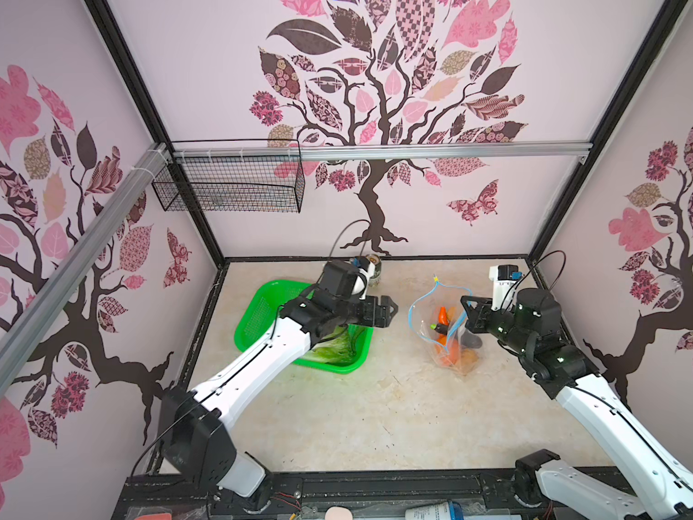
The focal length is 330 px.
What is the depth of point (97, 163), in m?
0.704
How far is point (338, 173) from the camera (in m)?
1.025
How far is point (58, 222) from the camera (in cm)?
62.0
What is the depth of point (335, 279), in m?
0.590
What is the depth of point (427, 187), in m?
1.066
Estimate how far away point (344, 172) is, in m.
1.026
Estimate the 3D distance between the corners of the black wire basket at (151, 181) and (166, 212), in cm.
8.1
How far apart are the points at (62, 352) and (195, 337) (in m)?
0.471
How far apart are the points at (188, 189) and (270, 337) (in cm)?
72.2
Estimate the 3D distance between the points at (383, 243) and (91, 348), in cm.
88.8
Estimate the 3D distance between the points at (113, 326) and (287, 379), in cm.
43.8
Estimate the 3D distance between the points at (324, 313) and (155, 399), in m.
0.656
